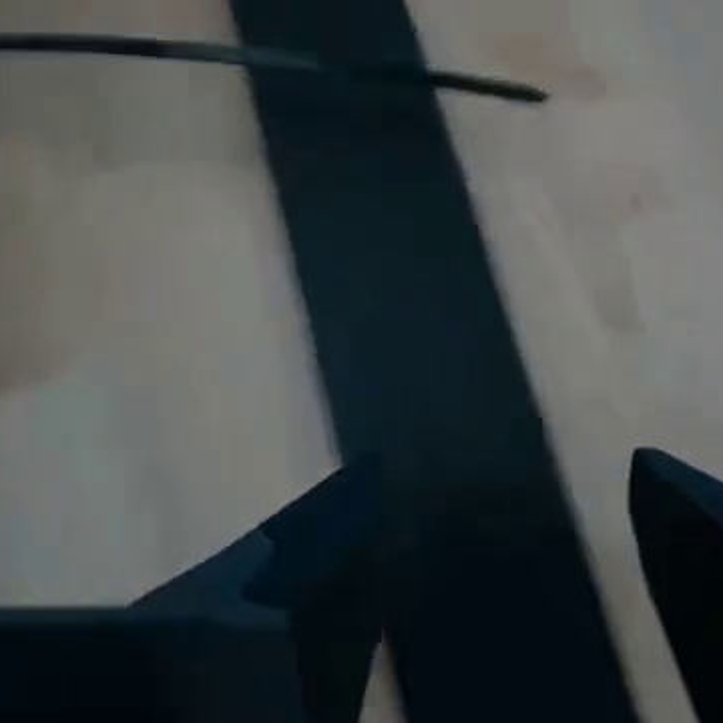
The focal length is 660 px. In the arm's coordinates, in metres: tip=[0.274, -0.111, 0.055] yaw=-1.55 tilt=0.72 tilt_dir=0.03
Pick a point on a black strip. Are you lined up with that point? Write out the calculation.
Black strip: pixel (497, 631)
Going straight down, the gripper lands at: (501, 513)
Offset right in the picture ≈ -0.002 m
Offset up in the picture ≈ -0.026 m
Picture right, in the arm's axes = (cos(yaw), sin(yaw)) = (cos(-1.55), sin(-1.55)) = (0.021, -1.000)
Picture up, in the arm's axes = (-sin(yaw), cos(yaw)) = (1.000, 0.021)
Move = offset right · picture right + offset up · picture up = -0.002 · (0.021, -1.000) + (-0.026) · (1.000, 0.021) = (-0.026, 0.001) m
Goal = tip + move = (0.274, -0.111) + (-0.026, 0.001) = (0.248, -0.110) m
Distance to move = √((-0.026)² + 0.001²) = 0.026 m
Lined up (within 0.02 m)? 0.026 ≥ 0.02, so no
